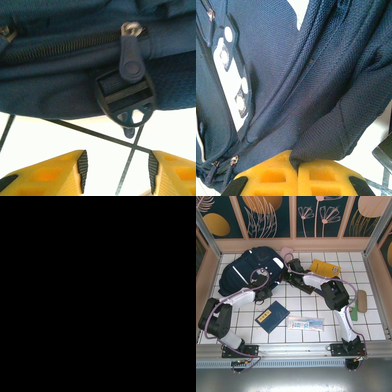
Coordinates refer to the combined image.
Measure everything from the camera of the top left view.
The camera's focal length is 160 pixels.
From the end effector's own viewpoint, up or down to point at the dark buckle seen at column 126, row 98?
up
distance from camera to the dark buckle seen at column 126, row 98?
90 mm
